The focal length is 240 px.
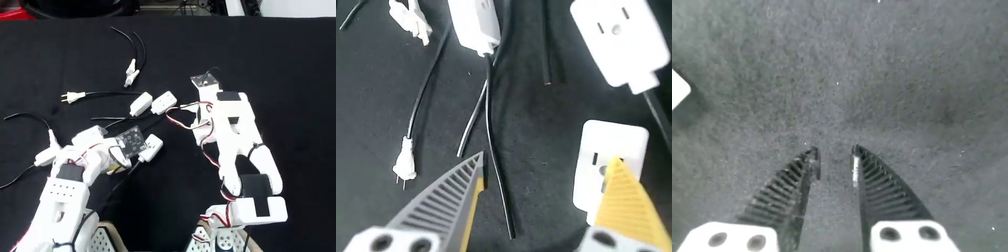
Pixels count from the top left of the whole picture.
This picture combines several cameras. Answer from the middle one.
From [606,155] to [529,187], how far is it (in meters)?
0.07

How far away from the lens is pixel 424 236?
0.07 meters

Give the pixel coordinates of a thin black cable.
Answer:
[419,99]

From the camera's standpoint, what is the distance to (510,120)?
0.639ft

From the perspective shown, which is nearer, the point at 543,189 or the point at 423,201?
the point at 423,201

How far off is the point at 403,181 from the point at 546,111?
206 millimetres

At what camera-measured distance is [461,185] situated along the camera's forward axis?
0.11 metres

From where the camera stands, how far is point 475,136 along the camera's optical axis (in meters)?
0.22

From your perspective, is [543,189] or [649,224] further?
[543,189]

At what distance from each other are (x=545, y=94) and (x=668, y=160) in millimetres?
86

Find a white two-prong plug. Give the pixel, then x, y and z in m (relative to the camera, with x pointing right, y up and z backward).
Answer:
[405, 165], at (-0.110, -0.043, -0.266)

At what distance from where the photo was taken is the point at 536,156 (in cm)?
18.4

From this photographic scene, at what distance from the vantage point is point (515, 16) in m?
0.18

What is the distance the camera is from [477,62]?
0.21 m

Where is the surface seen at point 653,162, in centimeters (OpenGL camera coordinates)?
(8.7, -2.0, -13.8)

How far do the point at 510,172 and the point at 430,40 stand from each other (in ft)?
0.51

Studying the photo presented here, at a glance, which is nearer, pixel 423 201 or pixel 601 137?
pixel 423 201

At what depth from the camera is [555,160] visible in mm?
175

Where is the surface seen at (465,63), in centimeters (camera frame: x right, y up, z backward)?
(-3.5, 5.8, -21.5)
